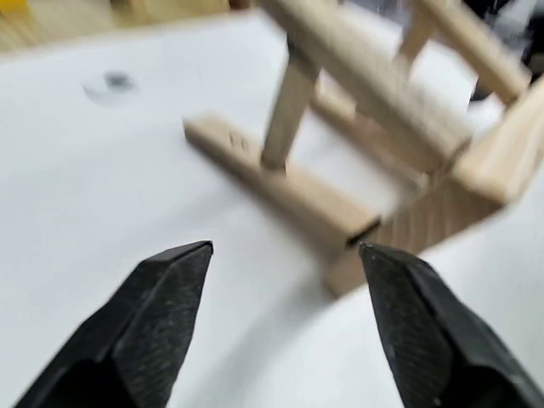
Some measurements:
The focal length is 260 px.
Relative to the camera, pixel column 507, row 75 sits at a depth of 232 mm.
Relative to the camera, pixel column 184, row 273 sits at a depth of 77 mm.
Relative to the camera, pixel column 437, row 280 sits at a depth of 65 mm.
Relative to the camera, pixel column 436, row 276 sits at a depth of 66 mm.
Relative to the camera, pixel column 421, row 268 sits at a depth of 68 mm.
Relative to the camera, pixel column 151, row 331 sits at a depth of 60 mm.
